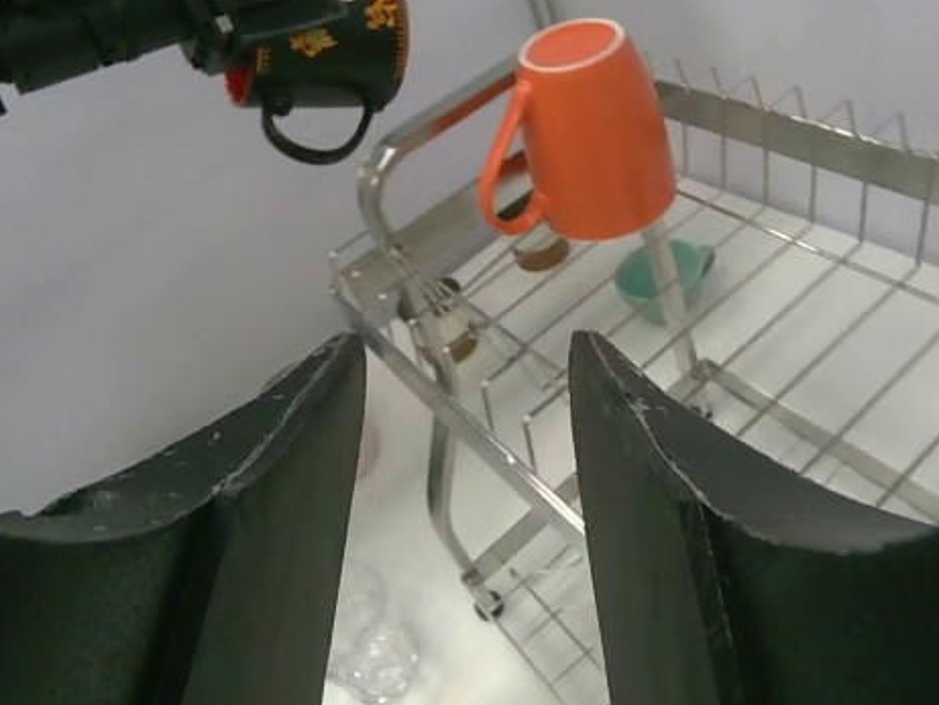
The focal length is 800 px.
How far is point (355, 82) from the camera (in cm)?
55.5
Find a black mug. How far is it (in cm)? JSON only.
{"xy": [343, 62], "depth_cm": 54.2}
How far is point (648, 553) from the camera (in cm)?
8.5
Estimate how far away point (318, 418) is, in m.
0.104
